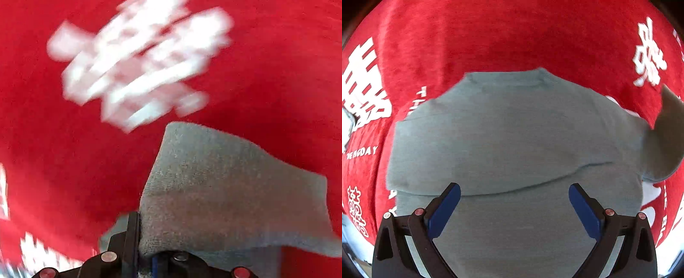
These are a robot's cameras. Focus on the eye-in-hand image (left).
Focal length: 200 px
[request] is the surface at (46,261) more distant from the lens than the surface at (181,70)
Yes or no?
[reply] Yes
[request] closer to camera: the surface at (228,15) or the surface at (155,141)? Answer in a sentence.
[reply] Of the surface at (228,15) and the surface at (155,141), the lower depth value goes to the surface at (228,15).
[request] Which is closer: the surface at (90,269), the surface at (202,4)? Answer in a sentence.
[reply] Depth-wise, of the surface at (90,269) and the surface at (202,4), the nearer is the surface at (90,269).
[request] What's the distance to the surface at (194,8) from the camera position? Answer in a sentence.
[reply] From the viewpoint of this photo, the surface at (194,8) is 19 cm away.
